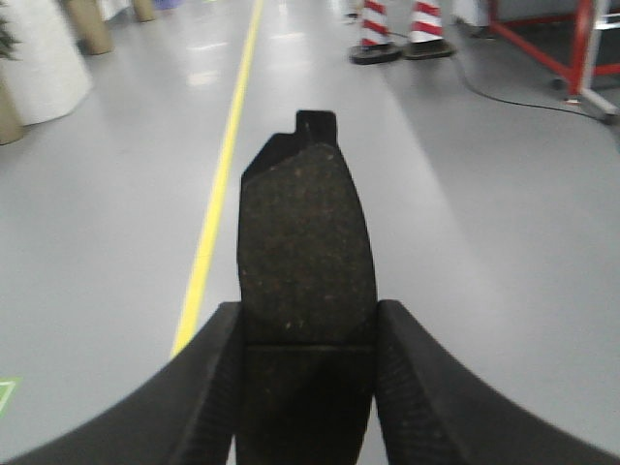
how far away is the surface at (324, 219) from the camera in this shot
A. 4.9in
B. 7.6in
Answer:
A
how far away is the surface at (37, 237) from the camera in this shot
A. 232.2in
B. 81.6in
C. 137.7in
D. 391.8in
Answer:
B
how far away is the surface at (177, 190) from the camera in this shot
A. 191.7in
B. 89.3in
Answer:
B
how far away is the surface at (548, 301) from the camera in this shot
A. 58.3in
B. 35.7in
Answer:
A
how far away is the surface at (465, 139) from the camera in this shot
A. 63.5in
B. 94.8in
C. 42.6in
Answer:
B
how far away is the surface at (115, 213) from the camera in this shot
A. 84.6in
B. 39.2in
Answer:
A
